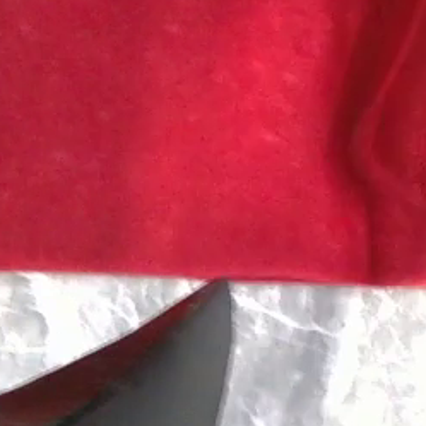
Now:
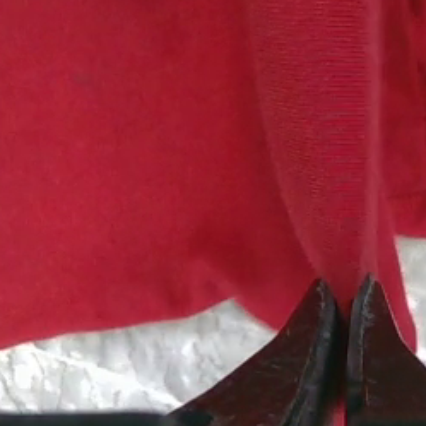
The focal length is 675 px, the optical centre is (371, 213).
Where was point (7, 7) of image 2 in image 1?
out of view
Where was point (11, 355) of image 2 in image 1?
out of view
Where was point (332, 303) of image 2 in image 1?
on the gripper
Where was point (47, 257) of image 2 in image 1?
out of view
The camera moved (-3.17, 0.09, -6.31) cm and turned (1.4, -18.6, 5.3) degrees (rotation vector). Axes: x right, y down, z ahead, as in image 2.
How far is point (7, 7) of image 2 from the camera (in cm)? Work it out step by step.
In image 1: out of view, so can't triangulate
Estimated depth ≈ 21.0 cm
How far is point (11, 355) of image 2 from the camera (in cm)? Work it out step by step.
In image 1: out of view, so can't triangulate
Estimated depth ≈ 25.1 cm
